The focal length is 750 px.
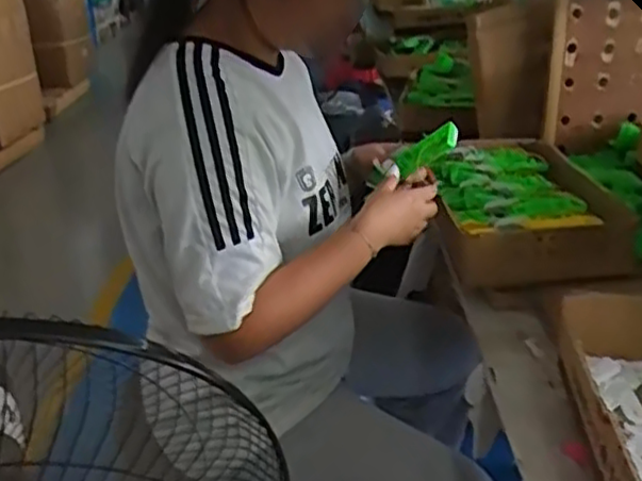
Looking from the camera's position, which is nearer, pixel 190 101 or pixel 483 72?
pixel 190 101

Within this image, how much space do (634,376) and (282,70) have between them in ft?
1.895

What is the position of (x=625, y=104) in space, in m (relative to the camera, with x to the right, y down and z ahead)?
(0.547, -0.244, 1.347)

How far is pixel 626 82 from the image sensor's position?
1.335 m

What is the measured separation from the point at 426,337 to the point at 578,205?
0.374 meters

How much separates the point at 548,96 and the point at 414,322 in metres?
0.473

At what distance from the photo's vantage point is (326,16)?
2.891 ft

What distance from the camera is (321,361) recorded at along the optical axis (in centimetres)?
98.8

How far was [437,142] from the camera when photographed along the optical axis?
0.995 m

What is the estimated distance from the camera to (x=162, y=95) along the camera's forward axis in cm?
85.4

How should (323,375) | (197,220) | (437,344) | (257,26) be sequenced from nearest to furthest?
(197,220), (257,26), (323,375), (437,344)

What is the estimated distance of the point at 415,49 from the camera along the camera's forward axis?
2.243m

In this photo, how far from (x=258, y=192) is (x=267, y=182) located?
21 millimetres

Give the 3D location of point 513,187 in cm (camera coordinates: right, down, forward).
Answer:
(28.3, -7.7, 109.7)

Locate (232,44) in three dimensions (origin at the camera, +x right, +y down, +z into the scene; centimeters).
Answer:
(-10.8, -24.0, 91.0)

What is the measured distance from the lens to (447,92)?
173.5 centimetres

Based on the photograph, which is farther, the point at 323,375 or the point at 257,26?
the point at 323,375

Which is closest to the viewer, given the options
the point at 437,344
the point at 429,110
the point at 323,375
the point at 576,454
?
the point at 576,454

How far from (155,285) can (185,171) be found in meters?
0.160

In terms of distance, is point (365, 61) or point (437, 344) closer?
point (437, 344)

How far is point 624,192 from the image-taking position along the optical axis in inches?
44.69

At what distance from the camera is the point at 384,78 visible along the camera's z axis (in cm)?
237.4

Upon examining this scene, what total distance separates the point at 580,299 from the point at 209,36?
20.59 inches
